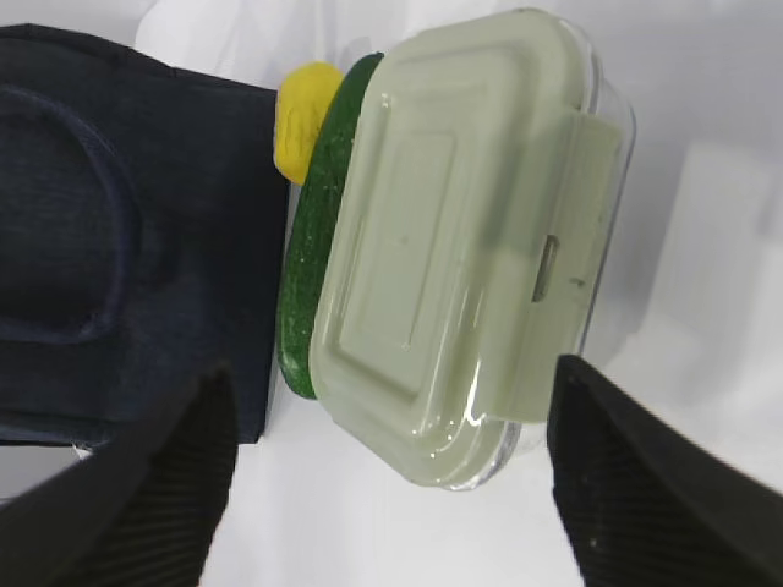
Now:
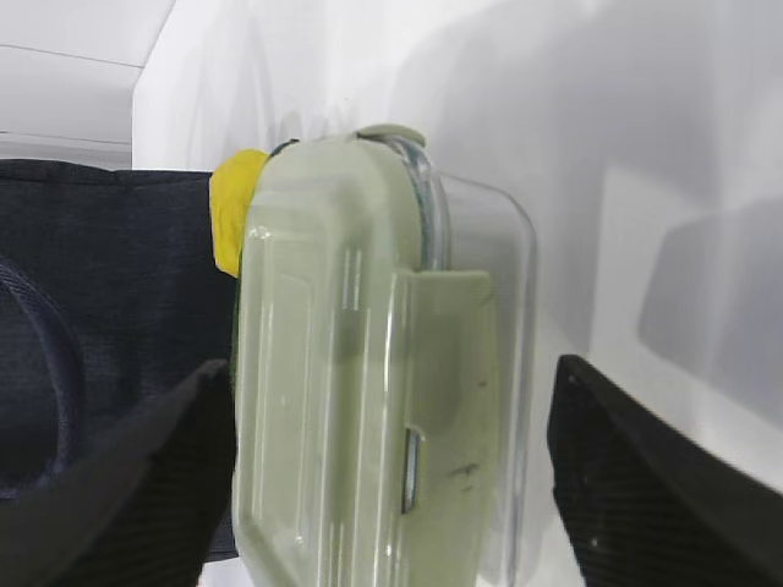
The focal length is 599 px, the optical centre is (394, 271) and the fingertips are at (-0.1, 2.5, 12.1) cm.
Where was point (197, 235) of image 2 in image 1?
[248, 140]
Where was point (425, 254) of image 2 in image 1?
[582, 101]
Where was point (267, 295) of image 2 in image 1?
[387, 154]
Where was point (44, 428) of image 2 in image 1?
[80, 288]
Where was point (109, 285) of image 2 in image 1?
[163, 167]
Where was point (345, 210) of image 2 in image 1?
[514, 64]
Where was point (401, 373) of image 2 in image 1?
[554, 190]
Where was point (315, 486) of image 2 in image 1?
[445, 289]
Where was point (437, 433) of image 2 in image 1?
[567, 247]
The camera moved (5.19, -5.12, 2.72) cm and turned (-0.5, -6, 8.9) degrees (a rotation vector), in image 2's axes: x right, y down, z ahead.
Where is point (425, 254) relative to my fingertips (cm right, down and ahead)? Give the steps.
In image 1: (582, 101)
Lens distortion: small
Corrected for the turn = (582, 101) rotated by (0.5, 6, -8.9) degrees = (623, 56)
Shift in x = 623 − 425 = 198 px
Pixels from centre = 623 − 394 = 229 px
Depth = (focal length × move right − pixels from centre × move ahead) ÷ shift = (599 × 5.19 − 229 × 2.72) ÷ 198 = (3108.81 − 622.88) ÷ 198 = 2485.93 ÷ 198 = 12.6 cm
Right of the camera = (x − centre x) × depth ÷ focal length = (425 − 394) × 12.6 ÷ 599 = 0.7 cm
Down from the camera = (y − centre y) × depth ÷ focal length = (254 − 271) × 12.6 ÷ 599 = -0.4 cm
From the fingertips = (right, down, depth) − fingertips = (0.7, -0.4, 12.6) − (-0.1, 2.5, 12.1) = (0.8, -2.9, 0.5) cm
Is that point where the fingertips would close? no
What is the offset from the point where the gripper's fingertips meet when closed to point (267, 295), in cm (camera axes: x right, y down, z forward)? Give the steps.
In image 1: (387, 154)
Lens distortion: small
Corrected for the turn = (387, 154) rotated by (0.5, 6, -8.9) degrees = (431, 146)
Shift in x = 431 − 267 = 164 px
Pixels from centre = 431 − 394 = 37 px
Depth = (focal length × move right − pixels from centre × move ahead) ÷ shift = (599 × 5.19 − 37 × 2.72) ÷ 164 = (3108.81 − 100.64) ÷ 164 = 3008.17 ÷ 164 = 18.3 cm
Right of the camera = (x − centre x) × depth ÷ focal length = (267 − 394) × 18.3 ÷ 599 = -3.9 cm
Down from the camera = (y − centre y) × depth ÷ focal length = (295 − 271) × 18.3 ÷ 599 = 0.7 cm
From the fingertips = (right, down, depth) − fingertips = (-3.9, 0.7, 18.3) − (-0.1, 2.5, 12.1) = (-3.8, -1.8, 6.2) cm
Is that point where the fingertips would close? no
